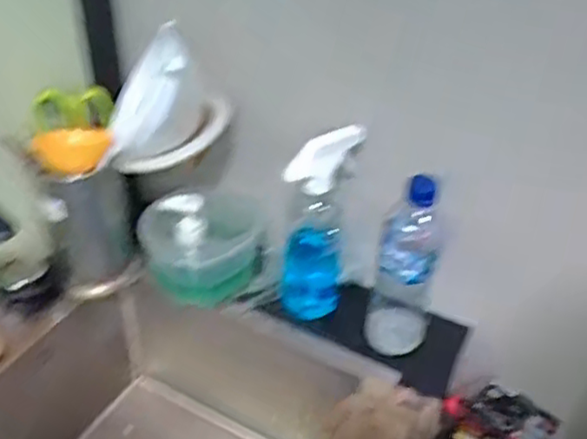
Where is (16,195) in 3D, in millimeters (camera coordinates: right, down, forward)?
(-302, -26, 758)

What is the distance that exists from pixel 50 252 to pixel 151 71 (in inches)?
9.98

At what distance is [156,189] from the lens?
34.51 inches

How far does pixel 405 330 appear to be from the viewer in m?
0.807

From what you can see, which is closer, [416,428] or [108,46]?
[416,428]

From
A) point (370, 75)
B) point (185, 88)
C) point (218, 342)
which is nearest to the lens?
point (370, 75)

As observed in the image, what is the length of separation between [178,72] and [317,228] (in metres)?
0.247

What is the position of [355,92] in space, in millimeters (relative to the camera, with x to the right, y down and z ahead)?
(67, -137, 735)

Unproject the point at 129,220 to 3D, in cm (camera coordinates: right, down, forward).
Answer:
(-19.1, 0.2, 80.7)

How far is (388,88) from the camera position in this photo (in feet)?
2.314

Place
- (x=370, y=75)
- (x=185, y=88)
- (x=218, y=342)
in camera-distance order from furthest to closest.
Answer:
(x=218, y=342)
(x=185, y=88)
(x=370, y=75)

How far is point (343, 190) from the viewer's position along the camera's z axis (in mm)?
746

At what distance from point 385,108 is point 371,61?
11.7cm

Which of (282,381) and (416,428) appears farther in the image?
(282,381)

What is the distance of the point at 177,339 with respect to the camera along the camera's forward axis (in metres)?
0.871

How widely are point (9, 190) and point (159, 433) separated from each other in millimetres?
450

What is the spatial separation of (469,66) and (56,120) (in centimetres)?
43.7

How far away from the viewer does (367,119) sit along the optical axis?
2.621ft

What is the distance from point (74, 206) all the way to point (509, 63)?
48.5 cm

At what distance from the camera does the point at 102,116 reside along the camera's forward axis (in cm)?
76.3

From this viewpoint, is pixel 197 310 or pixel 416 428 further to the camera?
pixel 197 310

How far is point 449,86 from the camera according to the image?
664mm

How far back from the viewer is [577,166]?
80.9cm
